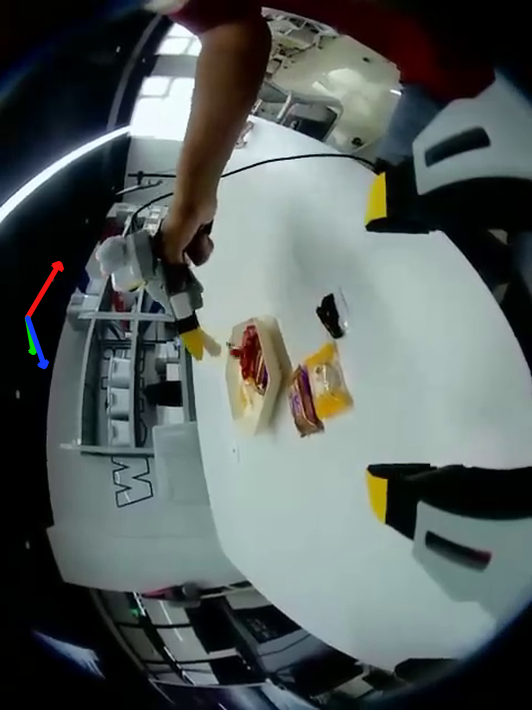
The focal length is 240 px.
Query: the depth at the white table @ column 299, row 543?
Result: Approximately 28.3 cm.
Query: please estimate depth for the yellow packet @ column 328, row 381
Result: Depth: 24.3 cm.
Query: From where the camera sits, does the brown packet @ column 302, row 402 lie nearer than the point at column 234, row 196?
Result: yes
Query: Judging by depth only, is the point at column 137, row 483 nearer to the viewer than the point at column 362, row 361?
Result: no
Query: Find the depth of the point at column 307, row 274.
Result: Its depth is about 30.5 cm.
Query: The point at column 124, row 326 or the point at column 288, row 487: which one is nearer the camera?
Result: Should be the point at column 288, row 487.
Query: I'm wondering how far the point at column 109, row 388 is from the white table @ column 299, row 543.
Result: It's about 231.5 cm.
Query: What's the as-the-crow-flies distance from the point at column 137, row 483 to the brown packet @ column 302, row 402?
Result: 260.5 cm
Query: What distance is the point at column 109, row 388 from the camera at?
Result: Its depth is about 192.2 cm.
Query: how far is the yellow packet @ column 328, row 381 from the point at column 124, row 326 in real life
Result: roughly 314.4 cm
